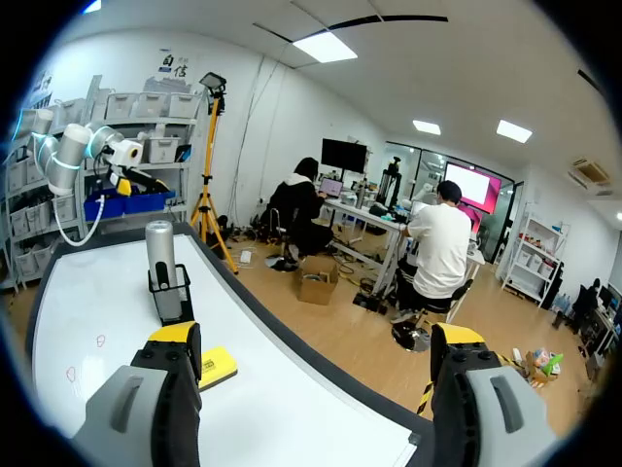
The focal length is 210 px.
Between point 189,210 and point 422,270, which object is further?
point 189,210

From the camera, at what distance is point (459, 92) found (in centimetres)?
186.0

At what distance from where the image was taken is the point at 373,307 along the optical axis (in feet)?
5.740

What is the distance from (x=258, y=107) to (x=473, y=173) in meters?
2.759

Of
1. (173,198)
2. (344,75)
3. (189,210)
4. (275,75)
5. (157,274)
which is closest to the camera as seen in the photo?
(157,274)

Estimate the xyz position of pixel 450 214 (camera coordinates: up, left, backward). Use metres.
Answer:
(0.153, -0.869, -1.117)

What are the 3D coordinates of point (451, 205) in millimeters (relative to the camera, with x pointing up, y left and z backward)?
(226, -944, -1195)

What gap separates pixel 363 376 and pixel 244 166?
2723 mm

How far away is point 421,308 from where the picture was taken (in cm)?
141.5

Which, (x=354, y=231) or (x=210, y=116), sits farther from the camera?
(x=354, y=231)

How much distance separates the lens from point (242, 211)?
9.223ft

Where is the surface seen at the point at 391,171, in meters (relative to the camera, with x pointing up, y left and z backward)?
(1.383, -1.563, -3.918)

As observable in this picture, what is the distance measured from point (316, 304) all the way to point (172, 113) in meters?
2.102

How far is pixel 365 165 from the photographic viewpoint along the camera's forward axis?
2.330 metres

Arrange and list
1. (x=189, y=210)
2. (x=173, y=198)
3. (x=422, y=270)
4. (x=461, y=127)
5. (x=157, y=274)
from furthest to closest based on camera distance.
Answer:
(x=461, y=127)
(x=189, y=210)
(x=173, y=198)
(x=422, y=270)
(x=157, y=274)

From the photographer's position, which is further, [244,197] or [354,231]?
[354,231]

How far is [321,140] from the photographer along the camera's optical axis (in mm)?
3510

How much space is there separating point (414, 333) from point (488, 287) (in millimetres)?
2503

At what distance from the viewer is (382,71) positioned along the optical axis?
2.173m

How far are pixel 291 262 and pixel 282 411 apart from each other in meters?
1.995

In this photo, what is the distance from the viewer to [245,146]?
8.114 feet

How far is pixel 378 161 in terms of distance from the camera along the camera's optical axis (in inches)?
210.81

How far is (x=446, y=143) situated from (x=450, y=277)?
4853mm
